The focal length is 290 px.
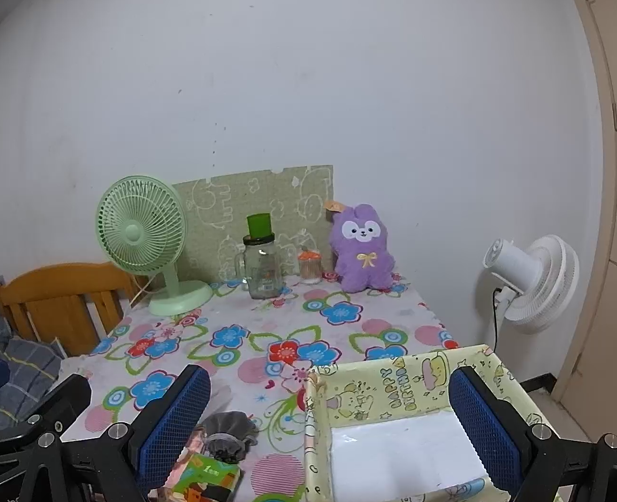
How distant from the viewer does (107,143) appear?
66.8 centimetres

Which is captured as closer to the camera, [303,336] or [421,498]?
[421,498]

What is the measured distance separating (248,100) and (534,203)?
90.3 centimetres

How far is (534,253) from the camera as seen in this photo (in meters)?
0.641

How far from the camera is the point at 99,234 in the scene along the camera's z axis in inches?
20.57

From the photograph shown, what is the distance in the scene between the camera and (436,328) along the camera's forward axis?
18.56 inches

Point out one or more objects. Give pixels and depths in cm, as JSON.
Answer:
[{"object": "pouch", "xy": [229, 435], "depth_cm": 25.0}, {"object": "yellow patterned box", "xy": [407, 392], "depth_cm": 26.5}, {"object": "white floor fan", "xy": [536, 282], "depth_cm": 59.1}]

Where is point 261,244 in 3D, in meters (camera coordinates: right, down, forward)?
(-0.101, -0.015, 0.626)

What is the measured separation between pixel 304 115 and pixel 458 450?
73.2cm

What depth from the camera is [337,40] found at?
2.044 ft

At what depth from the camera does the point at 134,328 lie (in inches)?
22.08

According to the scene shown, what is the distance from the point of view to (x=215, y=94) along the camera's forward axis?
65.8 cm

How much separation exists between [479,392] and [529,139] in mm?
966

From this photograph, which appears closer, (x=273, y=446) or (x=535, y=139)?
(x=273, y=446)

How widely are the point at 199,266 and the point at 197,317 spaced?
0.217 m

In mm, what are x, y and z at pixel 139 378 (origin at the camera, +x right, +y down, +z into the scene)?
(-285, 200, 396)

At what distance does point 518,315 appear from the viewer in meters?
0.621

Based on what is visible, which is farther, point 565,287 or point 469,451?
point 565,287
